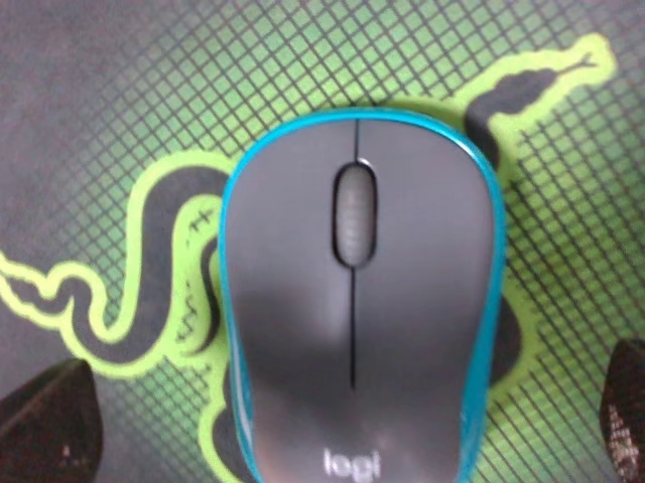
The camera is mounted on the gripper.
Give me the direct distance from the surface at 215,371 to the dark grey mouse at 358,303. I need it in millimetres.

59

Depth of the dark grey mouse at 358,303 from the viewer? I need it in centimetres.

11.4

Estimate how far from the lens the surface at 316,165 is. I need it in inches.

4.6

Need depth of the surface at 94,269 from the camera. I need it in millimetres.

151

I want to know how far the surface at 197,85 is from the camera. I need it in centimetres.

13.4

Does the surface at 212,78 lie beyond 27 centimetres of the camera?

nope

